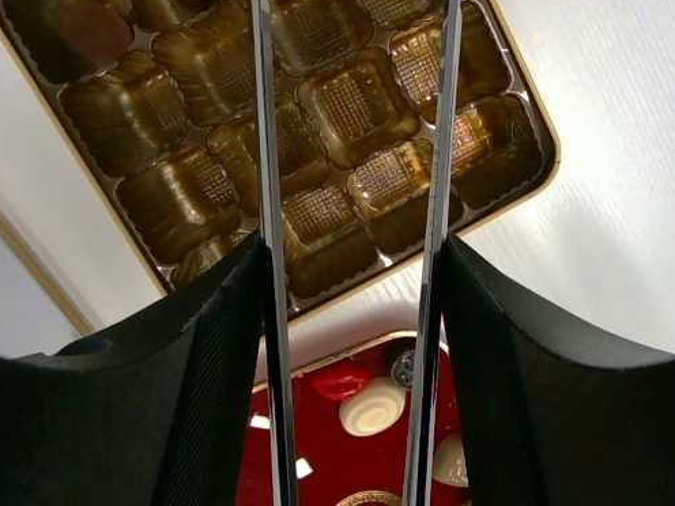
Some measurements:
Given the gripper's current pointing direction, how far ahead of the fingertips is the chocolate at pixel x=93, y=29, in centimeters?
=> Roughly 12.1 centimeters.
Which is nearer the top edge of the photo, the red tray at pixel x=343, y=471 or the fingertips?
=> The fingertips.
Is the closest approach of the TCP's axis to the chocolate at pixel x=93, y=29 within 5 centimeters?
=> No.
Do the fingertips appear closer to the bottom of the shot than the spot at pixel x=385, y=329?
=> No.
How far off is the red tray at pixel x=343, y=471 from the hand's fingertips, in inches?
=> Roughly 8.4 inches.
